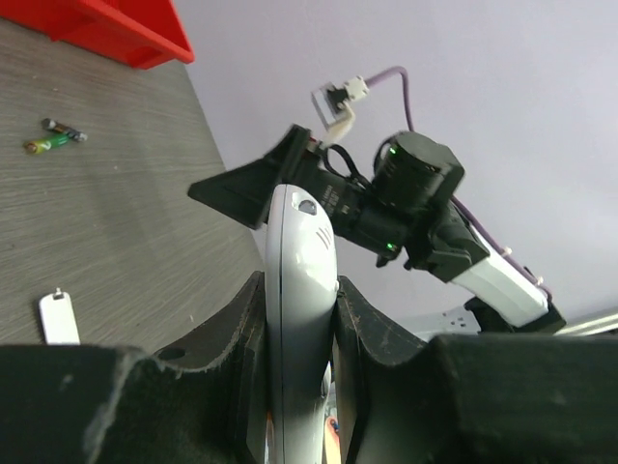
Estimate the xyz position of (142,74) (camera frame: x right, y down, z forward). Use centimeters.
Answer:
(-24.7, -23.4, 55.3)

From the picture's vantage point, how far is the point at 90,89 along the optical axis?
417mm

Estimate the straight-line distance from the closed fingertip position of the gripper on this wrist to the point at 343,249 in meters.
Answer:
0.67

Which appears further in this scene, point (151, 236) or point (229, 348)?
point (151, 236)

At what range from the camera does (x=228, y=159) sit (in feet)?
2.63

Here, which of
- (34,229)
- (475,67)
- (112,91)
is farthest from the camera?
(475,67)

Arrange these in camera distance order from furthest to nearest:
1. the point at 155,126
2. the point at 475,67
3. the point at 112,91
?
the point at 475,67, the point at 155,126, the point at 112,91

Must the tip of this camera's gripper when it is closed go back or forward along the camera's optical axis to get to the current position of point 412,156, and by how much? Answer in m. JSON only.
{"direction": "forward", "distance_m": 0.162}

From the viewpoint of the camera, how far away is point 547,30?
70.8cm

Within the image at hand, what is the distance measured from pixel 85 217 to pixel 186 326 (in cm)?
16.8

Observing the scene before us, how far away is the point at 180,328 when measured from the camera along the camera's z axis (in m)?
0.43

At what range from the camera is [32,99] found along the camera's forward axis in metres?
0.33

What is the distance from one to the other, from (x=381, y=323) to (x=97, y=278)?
31.5 cm

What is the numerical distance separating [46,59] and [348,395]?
43.9 cm

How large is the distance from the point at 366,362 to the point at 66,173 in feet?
1.20

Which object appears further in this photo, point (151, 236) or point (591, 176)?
point (591, 176)

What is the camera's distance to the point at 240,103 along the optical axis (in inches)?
30.74

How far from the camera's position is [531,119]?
2.430 feet

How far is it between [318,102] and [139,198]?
0.23 metres

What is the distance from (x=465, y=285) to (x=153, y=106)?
0.49m

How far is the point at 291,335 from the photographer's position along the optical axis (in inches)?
3.81

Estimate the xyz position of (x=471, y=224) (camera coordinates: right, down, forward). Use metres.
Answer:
(0.177, -0.010, 0.413)

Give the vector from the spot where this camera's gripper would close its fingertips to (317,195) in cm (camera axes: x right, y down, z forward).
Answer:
(1.0, -5.4, 20.9)

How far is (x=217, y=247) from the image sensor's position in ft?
1.98

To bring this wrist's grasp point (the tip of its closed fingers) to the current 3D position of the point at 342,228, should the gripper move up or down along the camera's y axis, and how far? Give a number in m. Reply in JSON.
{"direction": "up", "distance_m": 0.024}

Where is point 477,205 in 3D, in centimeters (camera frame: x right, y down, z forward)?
(34.6, -5.9, 78.0)

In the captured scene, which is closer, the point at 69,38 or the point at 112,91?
the point at 69,38
